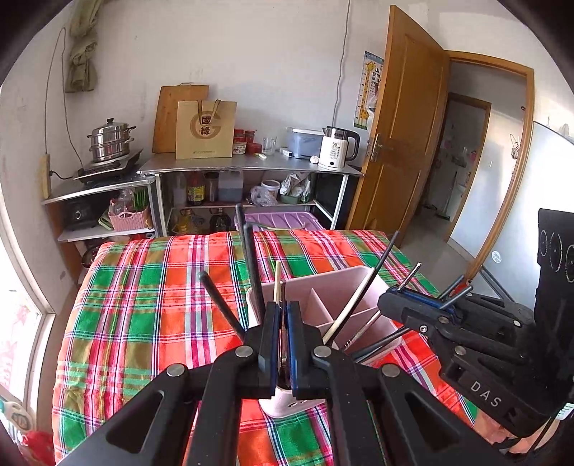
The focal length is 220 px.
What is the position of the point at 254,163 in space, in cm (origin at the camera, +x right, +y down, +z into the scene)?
(-14.9, -43.8, 104.3)

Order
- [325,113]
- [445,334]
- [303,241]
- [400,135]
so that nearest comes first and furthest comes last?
[445,334] → [303,241] → [400,135] → [325,113]

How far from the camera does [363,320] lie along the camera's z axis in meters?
0.219

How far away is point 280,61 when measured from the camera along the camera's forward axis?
1.035m

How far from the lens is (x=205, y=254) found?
17.07 inches

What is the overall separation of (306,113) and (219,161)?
2.435 ft

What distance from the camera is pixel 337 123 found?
55.66 inches

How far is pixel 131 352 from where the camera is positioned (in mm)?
232

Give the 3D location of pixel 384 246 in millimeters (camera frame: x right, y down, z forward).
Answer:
(275, -12, 565)

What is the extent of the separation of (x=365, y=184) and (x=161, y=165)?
116.6 cm

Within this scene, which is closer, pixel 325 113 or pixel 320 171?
pixel 320 171

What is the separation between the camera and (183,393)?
0.188 feet

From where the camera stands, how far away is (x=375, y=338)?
23.4 centimetres

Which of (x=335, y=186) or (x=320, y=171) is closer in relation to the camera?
(x=320, y=171)

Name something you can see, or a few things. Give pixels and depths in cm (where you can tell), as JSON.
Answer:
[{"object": "pale utensil handle", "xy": [277, 283]}, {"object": "kettle", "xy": [337, 149], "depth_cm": 106.5}, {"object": "paper bag", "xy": [205, 130], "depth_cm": 96.5}, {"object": "steamer pot", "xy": [109, 140], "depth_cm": 74.4}, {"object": "wooden door", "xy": [402, 143], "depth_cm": 119.7}, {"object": "plaid cloth", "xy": [143, 323], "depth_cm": 27.8}]

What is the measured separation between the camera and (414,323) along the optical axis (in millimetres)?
114

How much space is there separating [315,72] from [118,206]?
1.478m

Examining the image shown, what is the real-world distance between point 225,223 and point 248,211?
183 millimetres
